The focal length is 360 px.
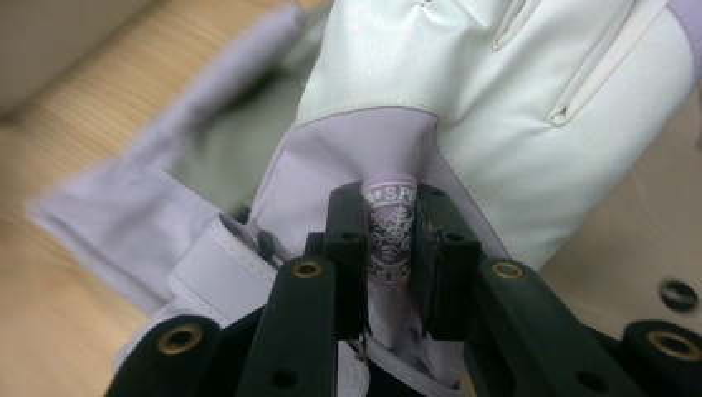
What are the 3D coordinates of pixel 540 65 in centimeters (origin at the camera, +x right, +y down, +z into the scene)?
(5.6, -4.0, 10.5)

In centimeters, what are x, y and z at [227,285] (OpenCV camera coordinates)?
(-3.3, 2.3, 9.6)

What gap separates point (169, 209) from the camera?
0.210 m

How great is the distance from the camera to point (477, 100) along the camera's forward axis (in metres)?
0.104

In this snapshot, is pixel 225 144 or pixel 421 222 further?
pixel 225 144

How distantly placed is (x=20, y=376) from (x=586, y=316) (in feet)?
0.939

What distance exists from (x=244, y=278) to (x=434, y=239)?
0.168ft

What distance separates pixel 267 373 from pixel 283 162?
7.4cm

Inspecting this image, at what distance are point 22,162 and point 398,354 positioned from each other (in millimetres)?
321

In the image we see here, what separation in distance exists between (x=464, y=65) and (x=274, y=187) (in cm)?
6.7

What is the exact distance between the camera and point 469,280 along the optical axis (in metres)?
0.077

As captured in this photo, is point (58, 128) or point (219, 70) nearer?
point (219, 70)

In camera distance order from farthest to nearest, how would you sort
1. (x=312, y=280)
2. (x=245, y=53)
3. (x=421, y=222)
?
1. (x=245, y=53)
2. (x=421, y=222)
3. (x=312, y=280)

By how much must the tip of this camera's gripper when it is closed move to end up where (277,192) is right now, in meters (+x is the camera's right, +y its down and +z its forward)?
(-0.032, -0.010, 0.001)

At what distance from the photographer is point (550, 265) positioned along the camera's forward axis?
17.1cm

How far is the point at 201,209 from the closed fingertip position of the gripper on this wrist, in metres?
0.139

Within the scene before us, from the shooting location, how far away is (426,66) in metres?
0.096

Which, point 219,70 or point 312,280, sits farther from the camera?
point 219,70

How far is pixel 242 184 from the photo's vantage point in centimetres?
22.4

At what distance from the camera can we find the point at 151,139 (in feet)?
0.746

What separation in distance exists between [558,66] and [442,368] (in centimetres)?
9.1

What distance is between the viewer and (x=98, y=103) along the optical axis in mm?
291

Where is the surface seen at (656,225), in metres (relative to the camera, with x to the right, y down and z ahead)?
(0.146, 0.013, 0.170)

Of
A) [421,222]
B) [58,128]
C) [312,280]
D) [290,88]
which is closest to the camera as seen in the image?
[312,280]

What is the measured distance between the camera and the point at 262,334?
0.054 m

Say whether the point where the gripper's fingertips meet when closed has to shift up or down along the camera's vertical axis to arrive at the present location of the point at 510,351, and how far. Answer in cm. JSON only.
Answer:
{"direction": "down", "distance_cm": 1.6}

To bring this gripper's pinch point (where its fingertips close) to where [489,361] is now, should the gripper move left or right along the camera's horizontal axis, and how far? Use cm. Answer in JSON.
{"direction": "right", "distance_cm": 1.8}
